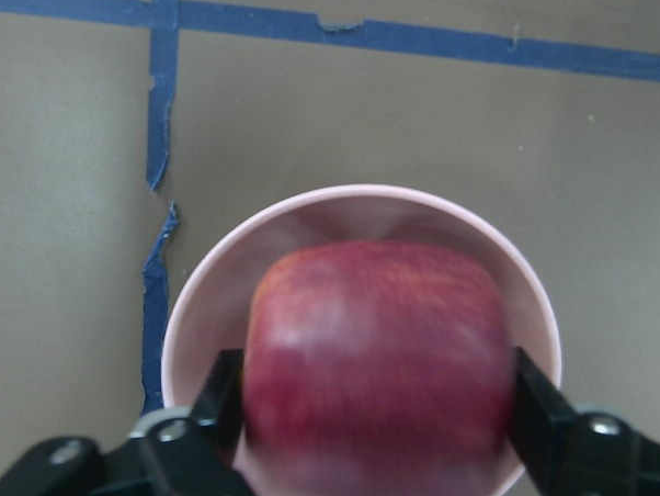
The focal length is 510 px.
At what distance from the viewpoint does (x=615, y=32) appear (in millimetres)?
184

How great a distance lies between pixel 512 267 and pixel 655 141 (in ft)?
0.303

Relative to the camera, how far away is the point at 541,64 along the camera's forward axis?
186 millimetres

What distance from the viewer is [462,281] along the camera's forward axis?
0.140 metres

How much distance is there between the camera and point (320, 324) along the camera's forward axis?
5.12 inches

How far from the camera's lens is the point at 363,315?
0.131 meters

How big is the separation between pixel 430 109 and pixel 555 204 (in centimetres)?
6.1

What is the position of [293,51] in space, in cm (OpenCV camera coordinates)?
(-1.3, -7.1, 18.4)

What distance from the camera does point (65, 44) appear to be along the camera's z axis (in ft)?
0.599

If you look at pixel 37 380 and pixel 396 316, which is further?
pixel 37 380

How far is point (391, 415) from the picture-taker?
5.01 inches

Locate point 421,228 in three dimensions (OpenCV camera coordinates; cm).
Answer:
(3.1, -0.6, 17.2)

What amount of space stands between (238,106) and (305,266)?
0.257 ft

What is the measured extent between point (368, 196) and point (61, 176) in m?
0.117

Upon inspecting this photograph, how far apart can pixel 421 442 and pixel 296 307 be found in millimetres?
46

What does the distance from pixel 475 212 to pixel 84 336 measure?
0.535ft

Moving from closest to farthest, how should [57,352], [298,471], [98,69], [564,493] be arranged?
[564,493] → [298,471] → [98,69] → [57,352]

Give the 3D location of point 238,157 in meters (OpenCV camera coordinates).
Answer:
(-0.034, -0.034, 0.192)

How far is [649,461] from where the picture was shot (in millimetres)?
97

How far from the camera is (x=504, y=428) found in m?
0.132

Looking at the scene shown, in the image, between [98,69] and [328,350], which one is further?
[98,69]

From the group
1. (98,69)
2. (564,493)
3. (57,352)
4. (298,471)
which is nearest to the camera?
(564,493)

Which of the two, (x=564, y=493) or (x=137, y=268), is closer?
(x=564, y=493)
